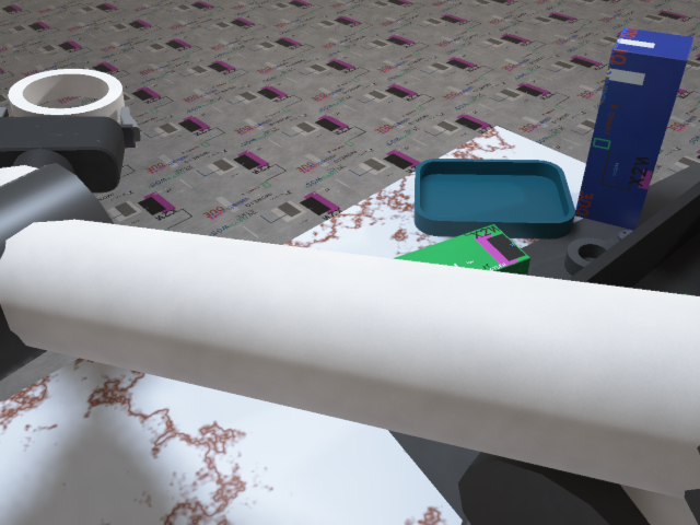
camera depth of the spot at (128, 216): 189 centimetres
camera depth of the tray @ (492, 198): 82 centimetres
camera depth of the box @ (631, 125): 70 centimetres
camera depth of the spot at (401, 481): 53 centimetres
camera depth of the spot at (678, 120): 219 centimetres
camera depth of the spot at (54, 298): 36 centimetres
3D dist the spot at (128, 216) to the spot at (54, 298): 160 centimetres
